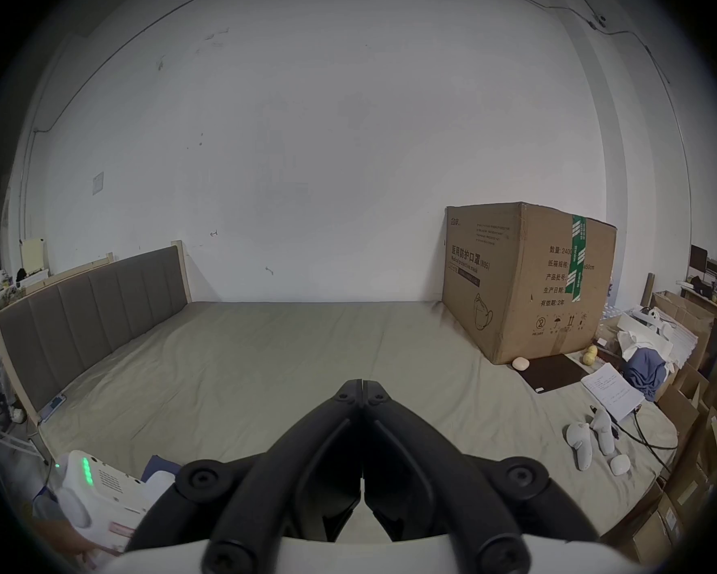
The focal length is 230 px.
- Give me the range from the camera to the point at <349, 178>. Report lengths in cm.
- 105.1 cm
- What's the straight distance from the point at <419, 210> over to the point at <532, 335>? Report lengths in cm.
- 77.4 cm
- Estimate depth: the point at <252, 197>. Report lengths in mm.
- 1073 mm
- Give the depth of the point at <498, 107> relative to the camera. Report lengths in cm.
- 88.0 cm
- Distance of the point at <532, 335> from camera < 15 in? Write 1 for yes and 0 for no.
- 0
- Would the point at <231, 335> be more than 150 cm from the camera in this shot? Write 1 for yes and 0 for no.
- 0
